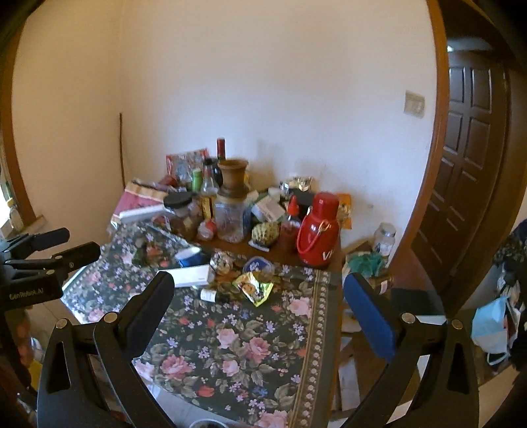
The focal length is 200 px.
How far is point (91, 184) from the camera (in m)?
0.811
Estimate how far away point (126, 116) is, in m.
0.855
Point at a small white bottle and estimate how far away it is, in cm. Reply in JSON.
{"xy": [208, 294], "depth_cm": 42.6}
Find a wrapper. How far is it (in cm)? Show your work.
Location: (253, 284)
Edge pixels: (242, 273), (267, 298)
Apparent size = √((267 − 242)² + (298 − 273)²) = 35 px
True size ≈ 8.5 cm
Depth = focal length × true size ÷ apparent size = 200 × 8.5 ÷ 35 = 48.6 cm
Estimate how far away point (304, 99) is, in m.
0.629
